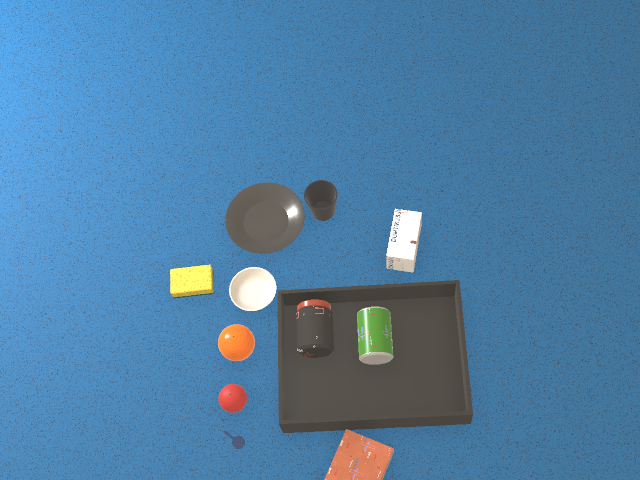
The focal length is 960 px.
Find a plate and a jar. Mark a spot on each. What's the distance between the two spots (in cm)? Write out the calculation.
Plate: at (264, 218), depth: about 226.9 cm
Jar: at (314, 329), depth: about 205.3 cm
Offset in the image plane: about 27.1 cm
Depth offset = 226.9 - 205.3 = 21.6 cm
Distance = sqrt(offset in the image plane^2 + depth offset^2) = sqrt(27.1^2 + 21.6^2) = 34.7 cm
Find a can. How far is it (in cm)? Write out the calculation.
Location: (374, 335)
Opposite edges: (373, 307), (376, 364)
Size in pixels = sqrt((376 - 373)^2 + (364 - 307)^2) = 57 px
True size: about 12.3 cm
Depth = focal length * true size / size in pixels = 960 * 12.3 / 57 = 207.2 cm
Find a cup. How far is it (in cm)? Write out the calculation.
Location: (321, 199)
Opposite edges: (321, 180), (321, 220)
Size in pixels = 220 - 180 = 40 px
True size: about 9.3 cm
Depth = focal length * true size / size in pixels = 960 * 9.3 / 40 = 223.2 cm
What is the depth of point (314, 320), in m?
2.062
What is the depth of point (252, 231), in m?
2.256
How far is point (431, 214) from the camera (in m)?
2.243
